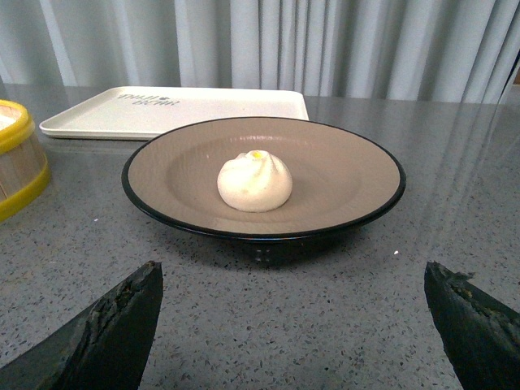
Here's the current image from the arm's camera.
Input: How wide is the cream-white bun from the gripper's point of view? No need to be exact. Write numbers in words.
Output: six centimetres
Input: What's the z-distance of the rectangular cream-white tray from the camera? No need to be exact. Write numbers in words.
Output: fifty-five centimetres
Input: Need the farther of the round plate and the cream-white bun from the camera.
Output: the round plate
